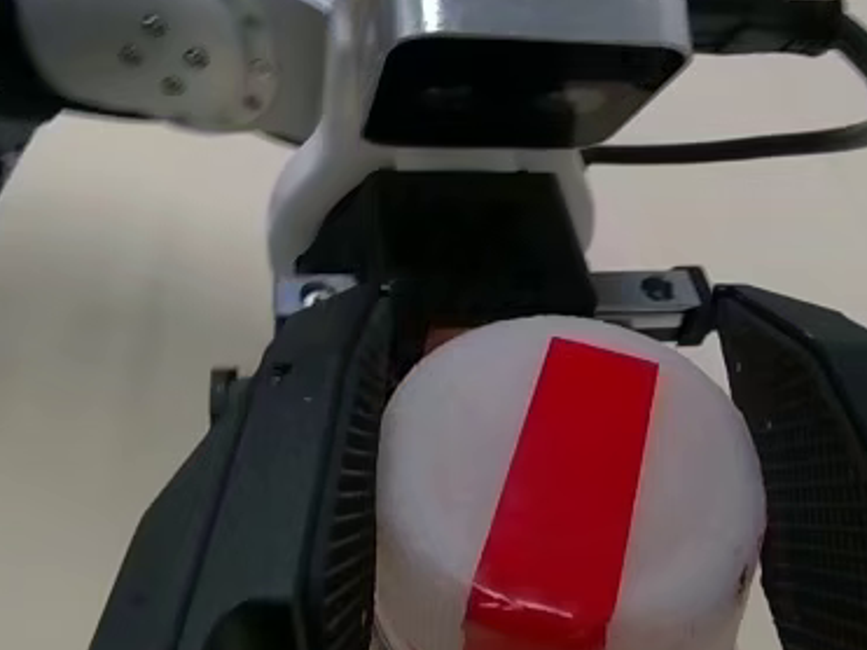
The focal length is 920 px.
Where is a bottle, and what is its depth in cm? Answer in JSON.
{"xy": [573, 482], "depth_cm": 7.9}
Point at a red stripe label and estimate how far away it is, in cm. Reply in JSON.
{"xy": [543, 599], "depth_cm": 7.2}
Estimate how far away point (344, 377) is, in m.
0.08
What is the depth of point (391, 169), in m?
0.16
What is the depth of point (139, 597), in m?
0.06
